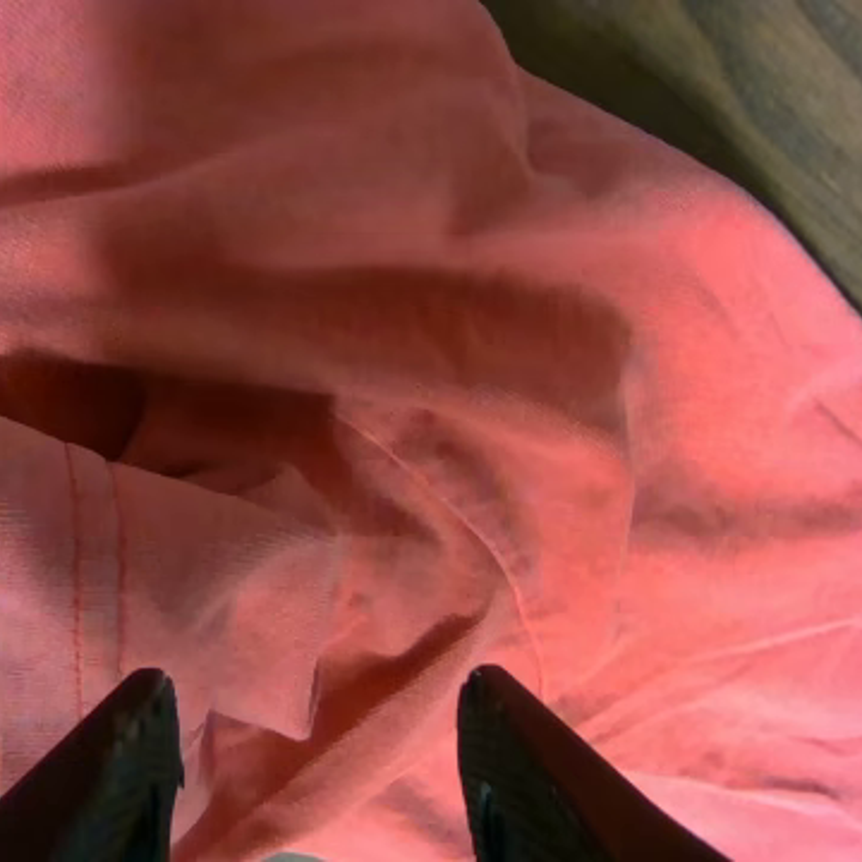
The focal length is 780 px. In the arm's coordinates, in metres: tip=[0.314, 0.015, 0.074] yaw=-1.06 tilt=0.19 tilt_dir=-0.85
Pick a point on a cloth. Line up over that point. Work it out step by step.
Cloth: at (147, 334)
Spot straight below the gripper: (253, 473)
Error right in the image ≈ -0.020 m
Error up in the image ≈ 0.026 m
Image right, in the arm's axes = (cos(yaw), sin(yaw)) = (cos(-1.06), sin(-1.06)) = (0.489, -0.872)
Image up, in the arm's axes = (-sin(yaw), cos(yaw)) = (0.872, 0.489)
Move = error right × image right + error up × image up = -0.020 × (0.489, -0.872) + 0.026 × (0.872, 0.489) = (0.013, 0.030) m
Target = tip + move = (0.314, 0.015) + (0.013, 0.030) = (0.327, 0.045) m
Length of the move = √(0.013² + 0.030²) = 0.033 m
Lined up to begin with (within 0.02 m)? 0.033 ≥ 0.02, so no
